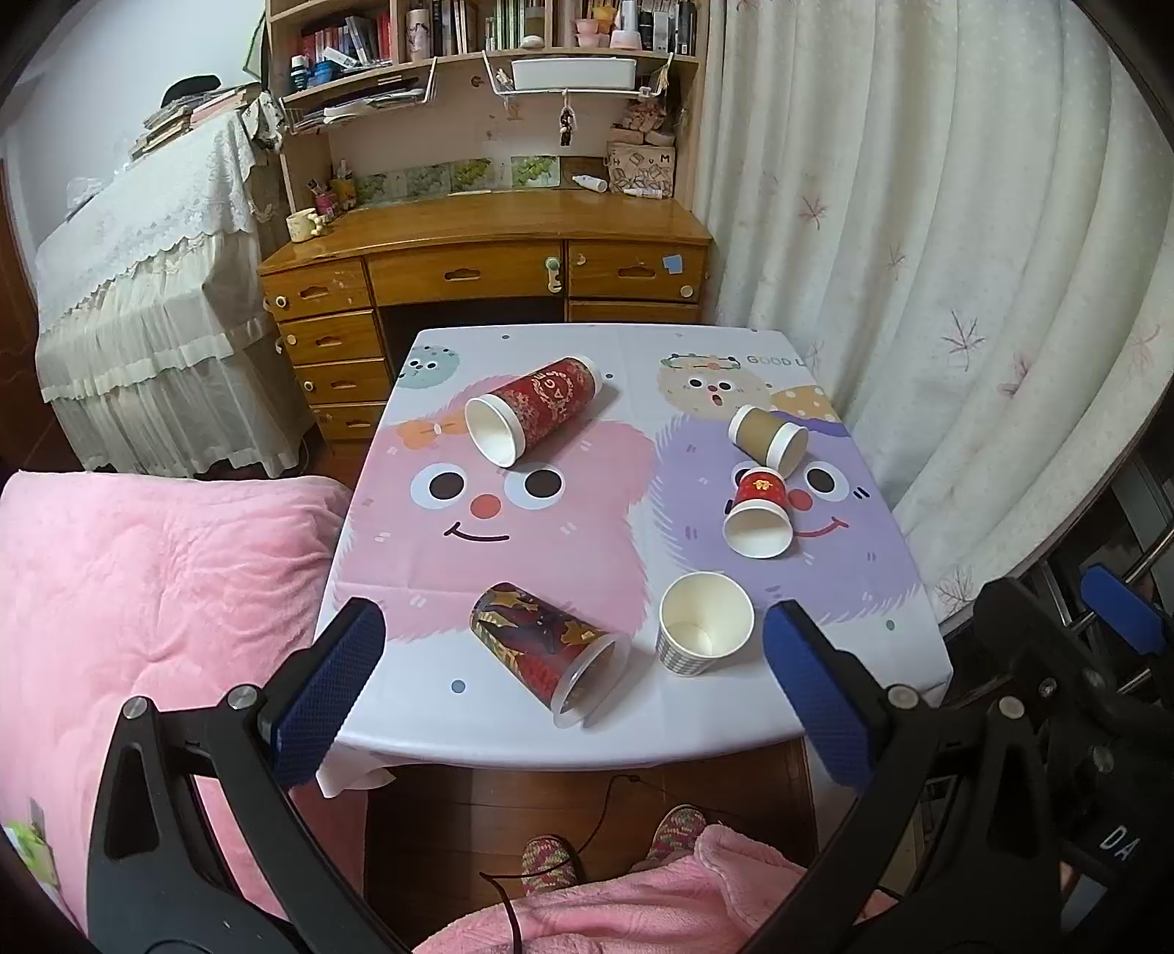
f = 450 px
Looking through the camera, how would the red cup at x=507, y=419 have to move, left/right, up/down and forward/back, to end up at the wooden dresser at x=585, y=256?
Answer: right 10.0 cm, up 45.7 cm and forward 52.7 cm
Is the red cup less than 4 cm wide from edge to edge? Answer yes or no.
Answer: no
